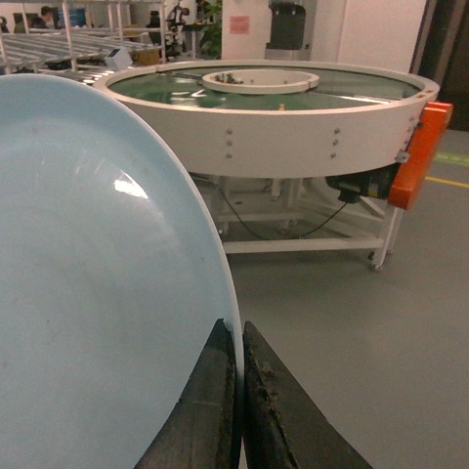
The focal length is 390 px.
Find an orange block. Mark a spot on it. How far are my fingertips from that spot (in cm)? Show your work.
Where the fingertips would meet: at (231, 332), depth ≈ 10.1 cm
Orange block: at (437, 112), depth ≈ 151.9 cm
Ahead = object depth − fingertip depth = 151.9 − 10.1 = 141.8 cm
Right of the fingertips ≈ 92.8 cm
Down from the fingertips ≈ -53.5 cm
Distance = √(ahead² + right² + down²) = √(141.8² + 92.8² + (-53.5)²) = 177.7 cm
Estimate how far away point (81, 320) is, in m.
0.12
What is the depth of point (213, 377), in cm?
7.6
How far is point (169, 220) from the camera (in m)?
0.12
